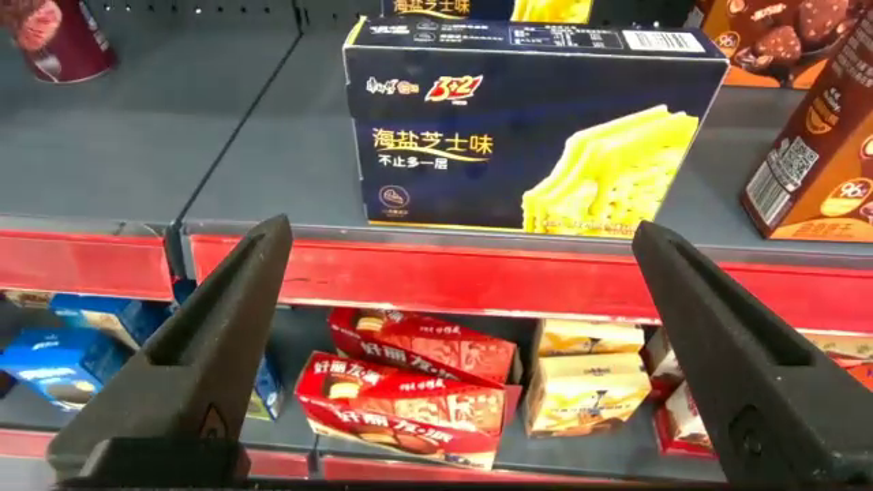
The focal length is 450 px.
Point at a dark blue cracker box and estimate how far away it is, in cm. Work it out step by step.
Position in the image: (64, 360)
Edges: (39, 393), (83, 328)
Apparent size = sqrt((83 - 39)**2 + (393 - 328)**2) = 78 px
Physical size ~ 8.8 cm
Distance from the camera = focal length * physical size / apparent size = 450 * 8.8 / 78 = 50.8 cm
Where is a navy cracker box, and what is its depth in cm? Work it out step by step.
Position in the image: (528, 122)
Edges: (355, 119), (695, 135)
Apparent size = sqrt((695 - 355)**2 + (135 - 119)**2) = 340 px
Physical size ~ 15.1 cm
Distance from the camera = focal length * physical size / apparent size = 450 * 15.1 / 340 = 20.0 cm
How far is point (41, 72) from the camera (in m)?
0.356
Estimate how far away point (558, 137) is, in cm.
20.1
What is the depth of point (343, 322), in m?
0.553
